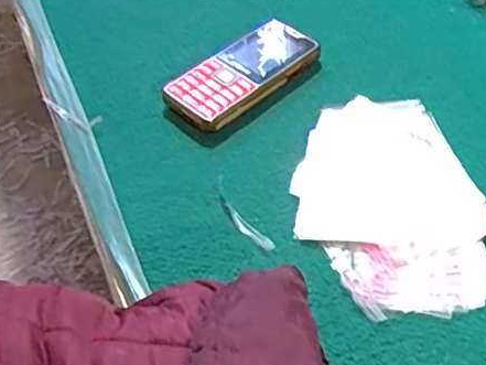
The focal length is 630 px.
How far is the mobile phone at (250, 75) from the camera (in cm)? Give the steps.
Edges: (178, 117), (309, 36)
Actual size parallel to the image plane ≈ 12.1 cm
Apparent size = sqrt((309 - 178)^2 + (117 - 36)^2) = 154 px
Distance from the camera = focal length * actual size / apparent size = 630 * 12.1 / 154 = 49.5 cm
